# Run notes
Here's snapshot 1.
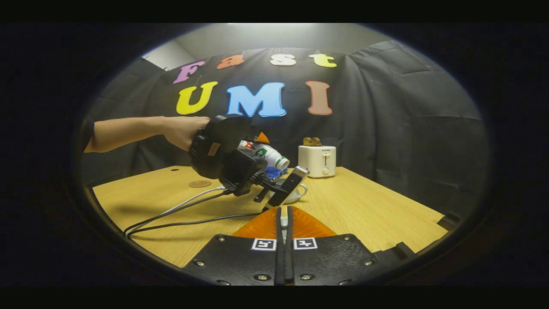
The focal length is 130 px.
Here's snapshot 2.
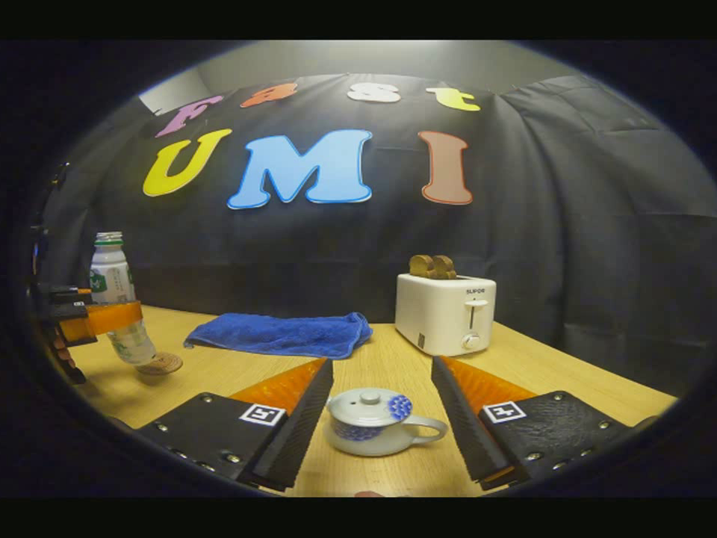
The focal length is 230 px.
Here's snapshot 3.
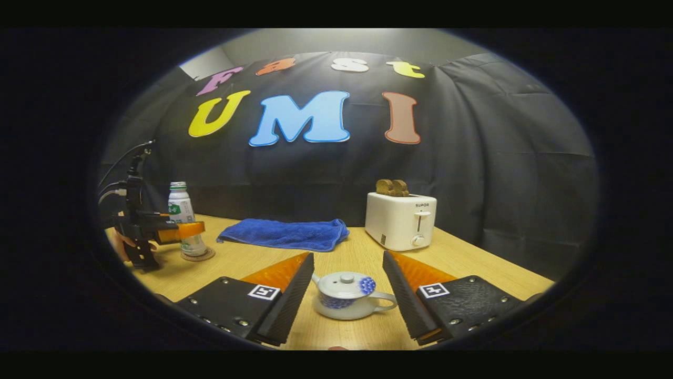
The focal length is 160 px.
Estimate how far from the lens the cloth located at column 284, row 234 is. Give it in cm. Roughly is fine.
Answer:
41
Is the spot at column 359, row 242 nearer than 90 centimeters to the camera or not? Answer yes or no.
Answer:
Yes
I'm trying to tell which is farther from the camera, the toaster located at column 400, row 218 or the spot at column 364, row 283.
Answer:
toaster located at column 400, row 218
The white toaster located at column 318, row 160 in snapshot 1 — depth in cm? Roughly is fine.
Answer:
54
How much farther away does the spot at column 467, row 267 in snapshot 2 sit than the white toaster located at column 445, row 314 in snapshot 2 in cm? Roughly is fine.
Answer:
23
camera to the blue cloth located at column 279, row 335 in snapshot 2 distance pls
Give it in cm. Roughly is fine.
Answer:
39
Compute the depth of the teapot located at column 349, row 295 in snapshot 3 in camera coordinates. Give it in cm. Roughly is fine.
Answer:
14
